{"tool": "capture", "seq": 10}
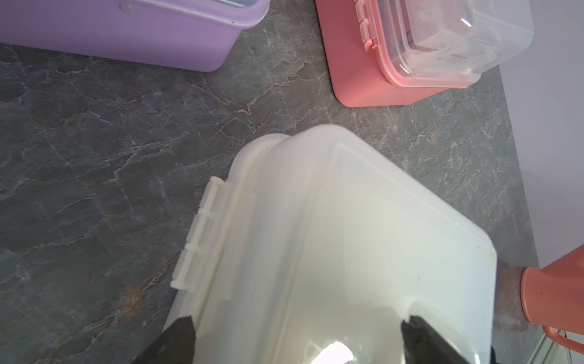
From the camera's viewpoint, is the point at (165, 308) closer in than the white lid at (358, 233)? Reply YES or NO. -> NO
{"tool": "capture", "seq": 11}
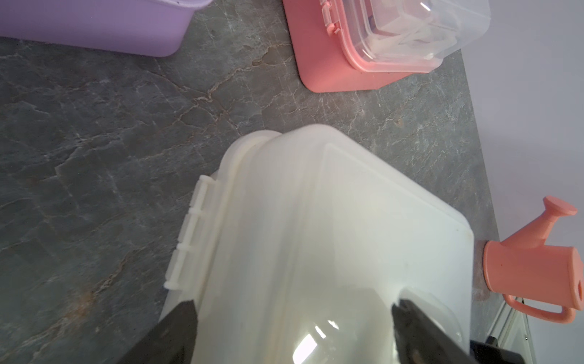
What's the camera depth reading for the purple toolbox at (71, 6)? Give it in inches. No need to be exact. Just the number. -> 4
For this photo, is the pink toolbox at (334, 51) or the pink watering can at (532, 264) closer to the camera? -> pink toolbox
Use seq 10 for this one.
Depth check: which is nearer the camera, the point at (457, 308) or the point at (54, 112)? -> point at (457, 308)
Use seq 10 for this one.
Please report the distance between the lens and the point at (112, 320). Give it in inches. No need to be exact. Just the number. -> 6
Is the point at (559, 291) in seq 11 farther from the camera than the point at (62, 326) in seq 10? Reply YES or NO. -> YES
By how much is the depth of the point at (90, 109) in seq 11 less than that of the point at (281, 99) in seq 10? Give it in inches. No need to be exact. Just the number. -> 3
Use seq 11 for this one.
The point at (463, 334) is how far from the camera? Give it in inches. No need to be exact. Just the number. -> 6
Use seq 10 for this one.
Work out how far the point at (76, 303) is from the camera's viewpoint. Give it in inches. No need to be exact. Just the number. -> 6
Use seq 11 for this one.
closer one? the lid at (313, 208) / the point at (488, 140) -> lid at (313, 208)
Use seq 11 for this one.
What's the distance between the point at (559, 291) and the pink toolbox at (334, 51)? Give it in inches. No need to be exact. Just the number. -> 21
